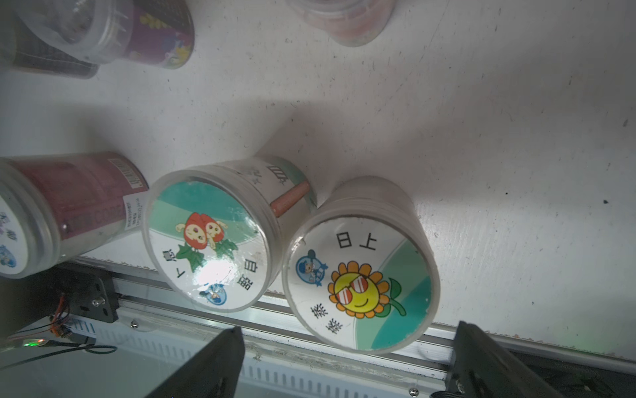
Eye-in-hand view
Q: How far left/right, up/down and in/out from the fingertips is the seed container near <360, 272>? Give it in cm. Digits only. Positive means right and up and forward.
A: (1.0, 2.1, 1.4)
